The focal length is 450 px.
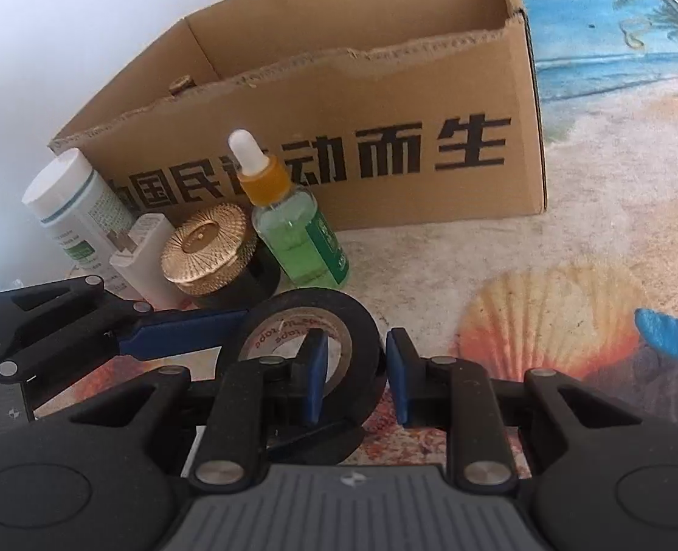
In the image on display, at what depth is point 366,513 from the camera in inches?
1.95

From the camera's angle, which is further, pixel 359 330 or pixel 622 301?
pixel 622 301

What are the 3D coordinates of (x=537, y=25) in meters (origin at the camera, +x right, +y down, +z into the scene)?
(0.191, -0.237, 0.359)

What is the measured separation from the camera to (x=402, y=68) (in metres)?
0.17

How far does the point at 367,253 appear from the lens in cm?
25.6

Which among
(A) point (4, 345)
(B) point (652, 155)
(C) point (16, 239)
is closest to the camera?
(A) point (4, 345)

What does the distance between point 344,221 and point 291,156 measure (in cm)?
5.4

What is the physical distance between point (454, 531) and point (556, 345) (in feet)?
0.51

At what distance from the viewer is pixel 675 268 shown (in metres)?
0.17

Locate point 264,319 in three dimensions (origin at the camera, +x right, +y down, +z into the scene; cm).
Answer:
(-2.8, 1.7, 17.3)

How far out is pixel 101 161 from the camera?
268 millimetres

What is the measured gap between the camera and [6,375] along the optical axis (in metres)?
0.12

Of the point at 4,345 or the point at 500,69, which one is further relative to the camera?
the point at 500,69

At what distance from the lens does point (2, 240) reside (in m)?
0.73

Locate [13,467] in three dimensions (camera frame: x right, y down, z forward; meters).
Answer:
(-0.046, 0.028, 0.048)

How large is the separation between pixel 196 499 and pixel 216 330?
132mm

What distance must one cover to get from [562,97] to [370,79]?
0.18 metres

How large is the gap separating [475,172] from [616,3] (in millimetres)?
343

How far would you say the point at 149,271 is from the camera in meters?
0.26

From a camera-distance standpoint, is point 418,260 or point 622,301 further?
point 418,260

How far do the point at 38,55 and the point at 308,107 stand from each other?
2.998 ft

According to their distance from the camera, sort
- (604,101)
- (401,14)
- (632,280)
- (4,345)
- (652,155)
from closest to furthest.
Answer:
(4,345) → (632,280) → (652,155) → (604,101) → (401,14)

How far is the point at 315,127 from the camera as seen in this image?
0.687ft
